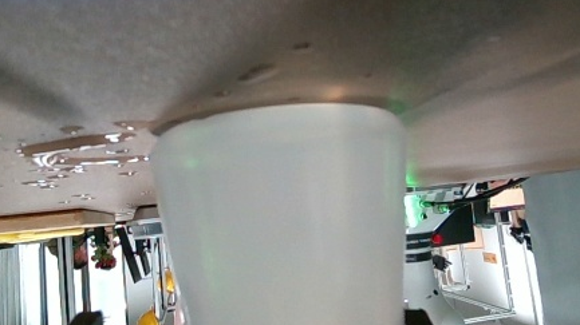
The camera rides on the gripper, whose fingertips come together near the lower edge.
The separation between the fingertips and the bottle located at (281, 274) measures 6.1 cm.
